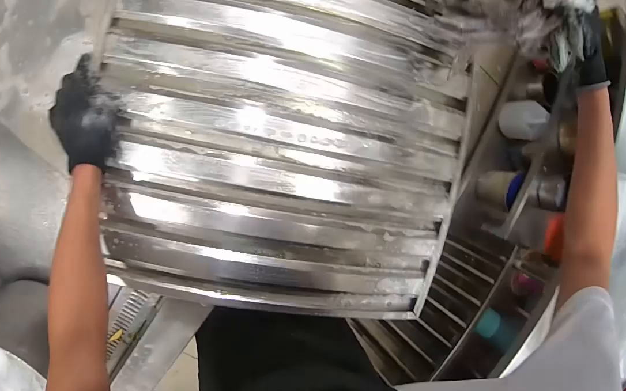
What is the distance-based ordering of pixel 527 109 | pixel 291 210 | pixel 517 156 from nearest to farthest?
pixel 291 210, pixel 527 109, pixel 517 156

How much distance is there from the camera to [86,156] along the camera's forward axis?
0.388m

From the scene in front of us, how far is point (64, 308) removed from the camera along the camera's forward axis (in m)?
0.297

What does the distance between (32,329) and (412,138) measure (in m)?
0.693

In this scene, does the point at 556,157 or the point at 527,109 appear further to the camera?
the point at 527,109

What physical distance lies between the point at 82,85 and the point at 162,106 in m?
0.123

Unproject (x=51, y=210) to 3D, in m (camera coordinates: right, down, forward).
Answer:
(-0.479, 0.043, 0.527)

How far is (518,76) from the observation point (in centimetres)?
140.3

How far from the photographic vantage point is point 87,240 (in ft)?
1.160

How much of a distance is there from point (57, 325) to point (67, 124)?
27.6 cm

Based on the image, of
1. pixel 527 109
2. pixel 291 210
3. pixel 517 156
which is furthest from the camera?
pixel 517 156

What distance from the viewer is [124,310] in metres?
0.592

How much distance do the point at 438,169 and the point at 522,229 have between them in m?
0.735

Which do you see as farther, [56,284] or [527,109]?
[527,109]

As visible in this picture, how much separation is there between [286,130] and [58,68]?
0.384m

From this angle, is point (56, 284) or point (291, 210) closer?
point (56, 284)

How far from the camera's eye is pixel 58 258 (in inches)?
12.98

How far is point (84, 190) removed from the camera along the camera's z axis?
375 mm

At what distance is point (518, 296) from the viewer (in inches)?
39.09

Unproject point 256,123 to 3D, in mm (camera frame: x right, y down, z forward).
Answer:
(-82, -105, 504)

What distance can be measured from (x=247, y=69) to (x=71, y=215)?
1.050 feet

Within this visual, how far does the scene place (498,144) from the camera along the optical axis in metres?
1.374

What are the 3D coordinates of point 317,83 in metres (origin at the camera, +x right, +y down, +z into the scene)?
(0.009, -0.169, 0.519)
